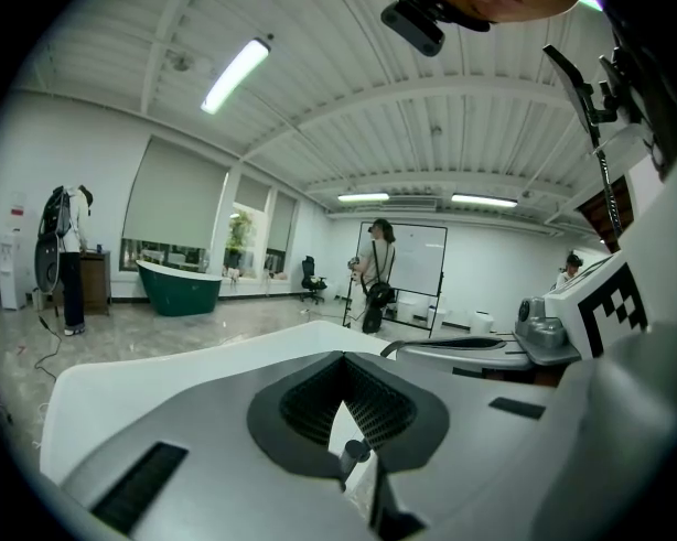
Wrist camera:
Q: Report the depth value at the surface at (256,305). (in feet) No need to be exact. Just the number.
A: 10
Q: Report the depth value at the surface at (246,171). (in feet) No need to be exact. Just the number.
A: 9
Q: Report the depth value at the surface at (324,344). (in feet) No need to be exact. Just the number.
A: 4
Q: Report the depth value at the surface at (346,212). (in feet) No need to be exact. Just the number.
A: 15
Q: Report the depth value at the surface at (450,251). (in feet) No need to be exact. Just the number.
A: 11
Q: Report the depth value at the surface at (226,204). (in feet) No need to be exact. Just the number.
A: 9
